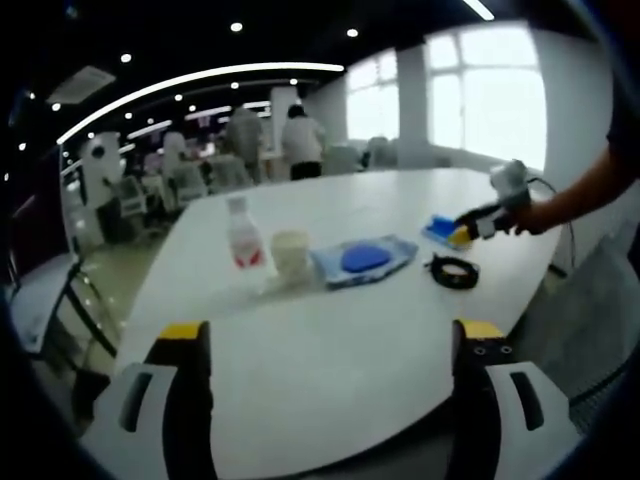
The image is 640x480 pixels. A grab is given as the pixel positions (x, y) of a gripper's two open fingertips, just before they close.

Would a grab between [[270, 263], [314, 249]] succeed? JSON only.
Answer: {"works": true}

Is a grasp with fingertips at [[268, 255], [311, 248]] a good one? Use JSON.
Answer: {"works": true}

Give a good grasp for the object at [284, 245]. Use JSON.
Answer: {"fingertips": [[266, 256], [314, 250]]}

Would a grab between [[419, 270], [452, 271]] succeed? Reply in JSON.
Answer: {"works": true}

